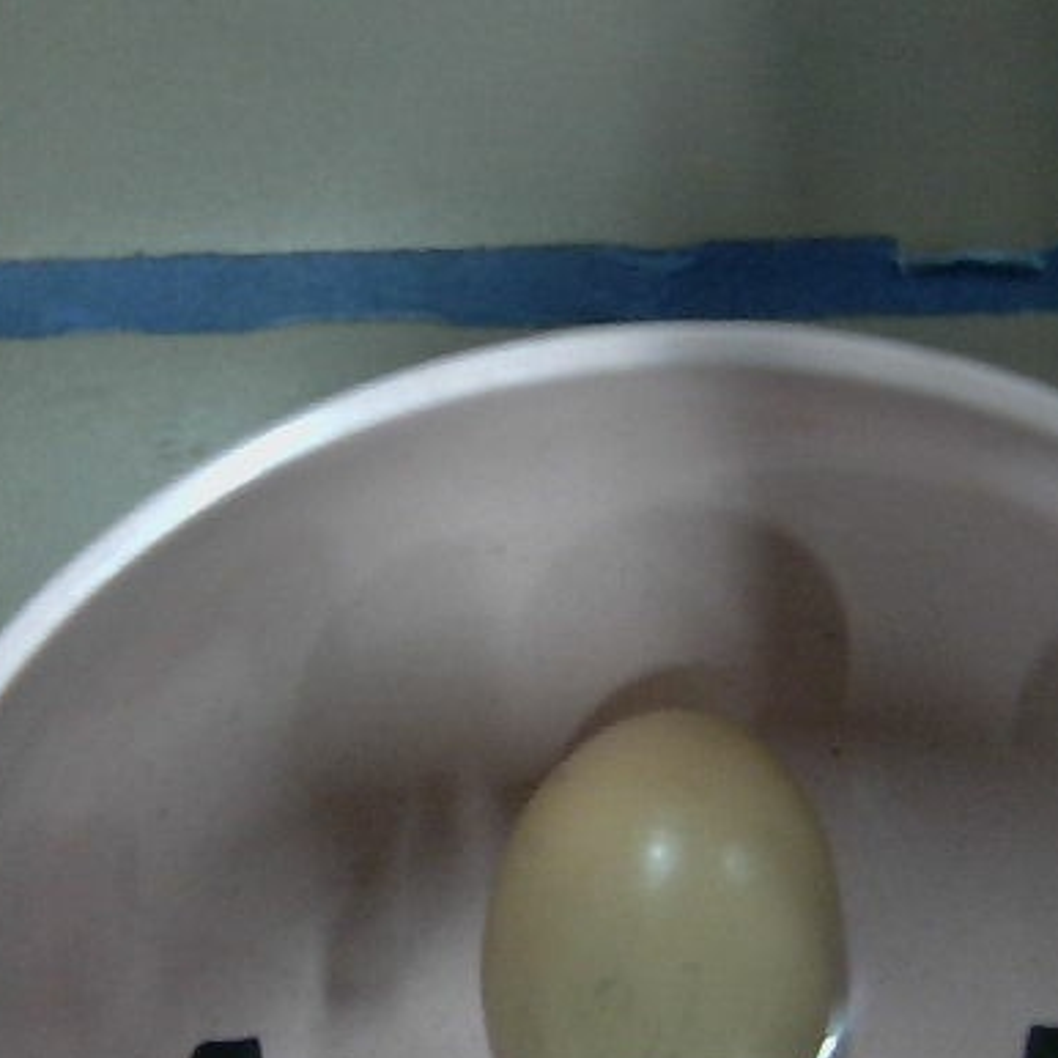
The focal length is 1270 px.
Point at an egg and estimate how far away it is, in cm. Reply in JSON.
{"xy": [667, 955], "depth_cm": 14.3}
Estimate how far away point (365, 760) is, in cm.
16.5
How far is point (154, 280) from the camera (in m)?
0.164
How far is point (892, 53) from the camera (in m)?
0.156
